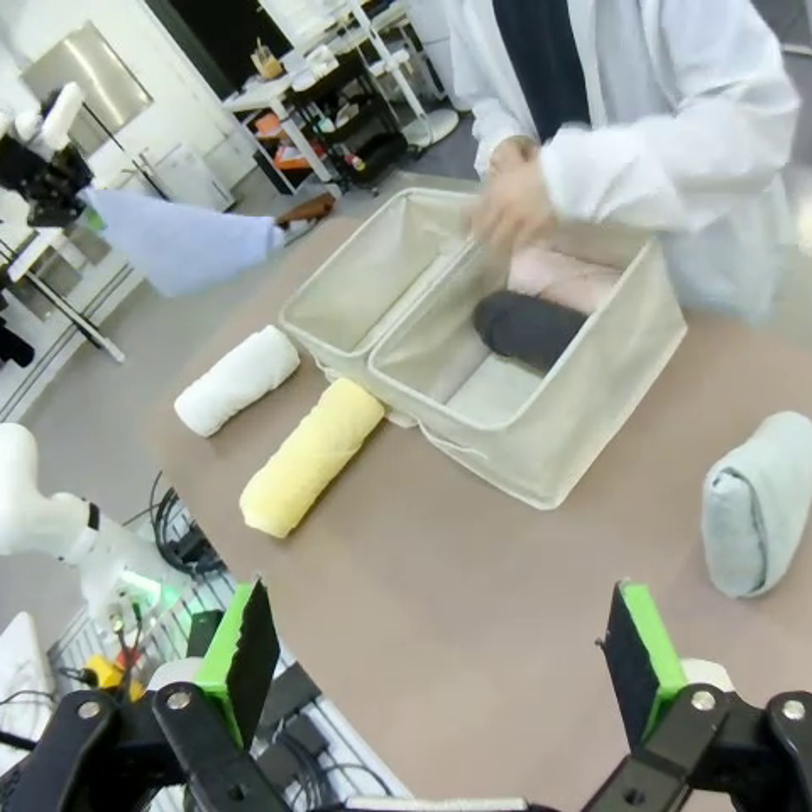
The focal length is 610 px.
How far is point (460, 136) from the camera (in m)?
3.092
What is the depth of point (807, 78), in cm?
210.6
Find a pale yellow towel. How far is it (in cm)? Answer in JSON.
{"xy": [288, 486], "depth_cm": 72.8}
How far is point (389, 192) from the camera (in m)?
3.053
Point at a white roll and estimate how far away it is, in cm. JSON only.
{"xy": [264, 359], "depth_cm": 92.0}
